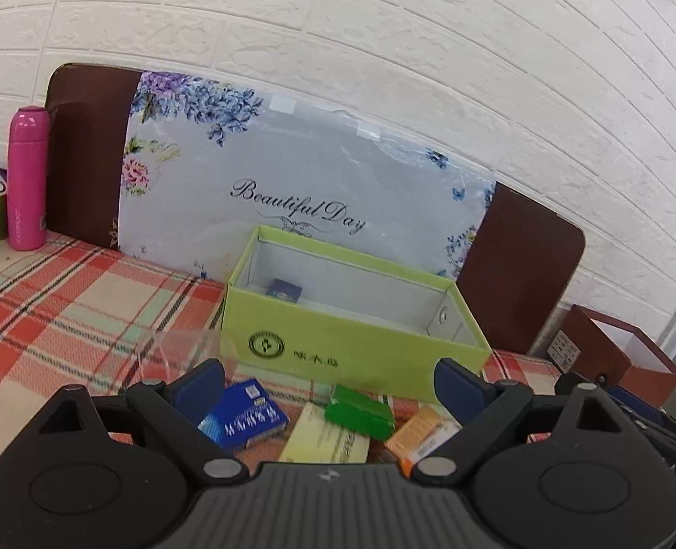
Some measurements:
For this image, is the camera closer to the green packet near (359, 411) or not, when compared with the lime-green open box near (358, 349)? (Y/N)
Y
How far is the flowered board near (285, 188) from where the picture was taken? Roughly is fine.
About 432 mm
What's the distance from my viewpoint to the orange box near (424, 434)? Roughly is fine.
About 310 mm
